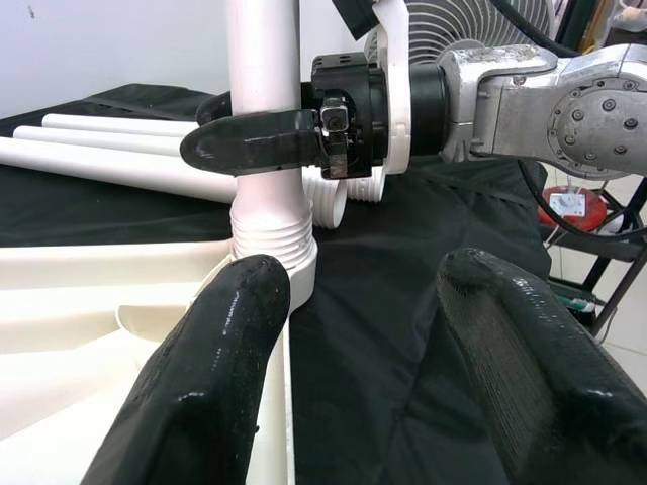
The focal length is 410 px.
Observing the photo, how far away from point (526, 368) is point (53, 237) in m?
0.355

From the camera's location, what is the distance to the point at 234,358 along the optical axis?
63 mm

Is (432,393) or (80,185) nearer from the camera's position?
(432,393)

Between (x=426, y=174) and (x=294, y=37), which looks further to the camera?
(x=426, y=174)

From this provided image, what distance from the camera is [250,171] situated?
201 millimetres

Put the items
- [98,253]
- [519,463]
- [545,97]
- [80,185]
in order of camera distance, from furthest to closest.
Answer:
[80,185] > [98,253] > [545,97] > [519,463]

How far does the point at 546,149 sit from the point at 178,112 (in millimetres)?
523

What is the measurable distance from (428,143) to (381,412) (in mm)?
145

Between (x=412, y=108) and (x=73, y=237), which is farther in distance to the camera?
(x=73, y=237)

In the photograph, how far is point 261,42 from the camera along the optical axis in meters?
0.188

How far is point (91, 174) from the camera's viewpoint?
1.236 ft

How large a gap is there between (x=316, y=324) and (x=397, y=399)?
0.230ft

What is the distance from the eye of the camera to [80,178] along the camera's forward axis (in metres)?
0.406

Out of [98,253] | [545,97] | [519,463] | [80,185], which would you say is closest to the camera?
[519,463]

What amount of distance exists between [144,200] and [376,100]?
9.97 inches

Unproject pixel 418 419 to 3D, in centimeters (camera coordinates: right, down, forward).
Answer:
(4.9, 9.5, 21.8)

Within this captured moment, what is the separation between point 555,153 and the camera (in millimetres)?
200

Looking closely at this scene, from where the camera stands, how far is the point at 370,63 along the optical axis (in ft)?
0.687

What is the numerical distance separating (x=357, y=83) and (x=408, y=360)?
160 mm

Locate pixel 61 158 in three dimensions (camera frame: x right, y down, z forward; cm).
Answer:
(-25.2, -8.0, 38.8)

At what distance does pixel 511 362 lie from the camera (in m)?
0.067

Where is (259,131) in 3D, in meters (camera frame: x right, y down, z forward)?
(-0.031, -0.051, 0.189)

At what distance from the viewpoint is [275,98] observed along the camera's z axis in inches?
7.70
